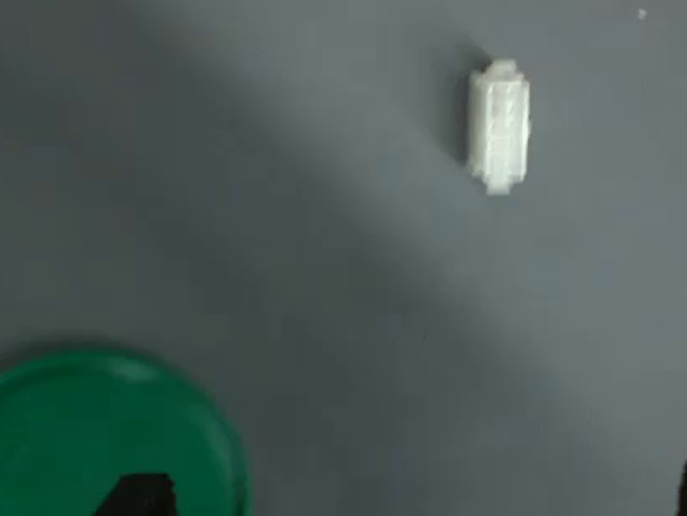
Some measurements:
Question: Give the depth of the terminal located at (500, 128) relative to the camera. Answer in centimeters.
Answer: roughly 24 cm

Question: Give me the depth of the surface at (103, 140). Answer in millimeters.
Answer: roughly 257 mm

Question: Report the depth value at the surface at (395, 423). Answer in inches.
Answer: roughly 11 in

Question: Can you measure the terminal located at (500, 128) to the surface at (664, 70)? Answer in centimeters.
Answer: roughly 5 cm

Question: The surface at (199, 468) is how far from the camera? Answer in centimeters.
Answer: roughly 28 cm

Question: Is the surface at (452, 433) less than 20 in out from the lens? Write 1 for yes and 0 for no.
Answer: 1

